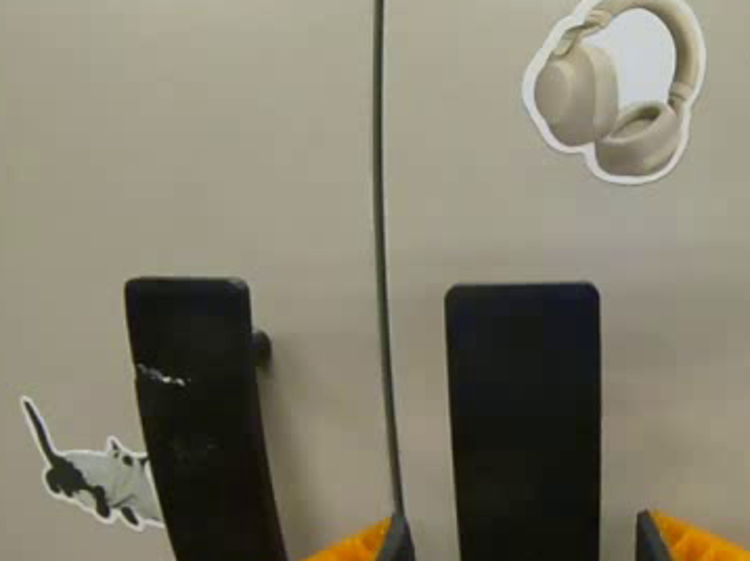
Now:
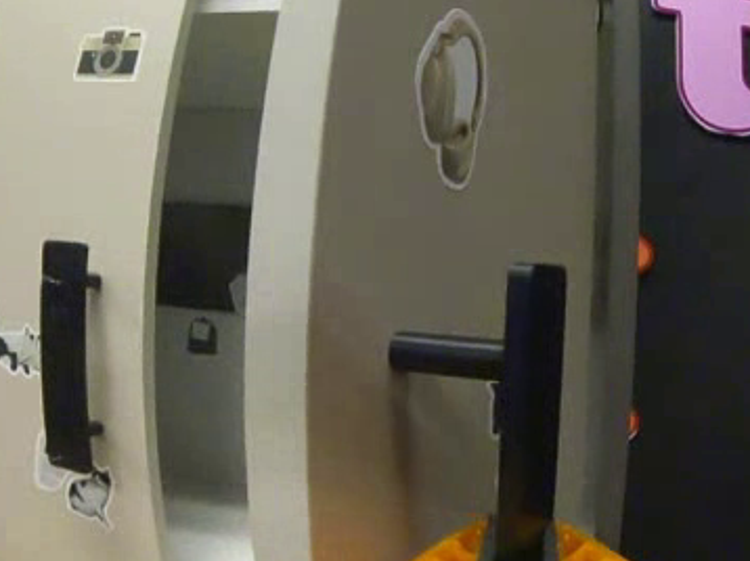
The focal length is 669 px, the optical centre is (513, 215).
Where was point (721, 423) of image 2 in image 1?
out of view
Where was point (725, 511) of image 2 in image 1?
out of view
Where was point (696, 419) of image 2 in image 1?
out of view
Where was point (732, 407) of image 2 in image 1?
out of view
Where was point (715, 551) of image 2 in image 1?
out of view
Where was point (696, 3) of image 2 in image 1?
out of view
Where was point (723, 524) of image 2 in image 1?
out of view
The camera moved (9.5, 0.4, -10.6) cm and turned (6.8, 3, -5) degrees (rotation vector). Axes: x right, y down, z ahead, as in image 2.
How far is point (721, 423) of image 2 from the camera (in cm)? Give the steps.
In image 1: out of view, so can't triangulate
Depth by eye: about 75.1 cm
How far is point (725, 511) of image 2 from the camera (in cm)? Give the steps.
In image 1: out of view, so can't triangulate
Depth by eye: about 72.8 cm
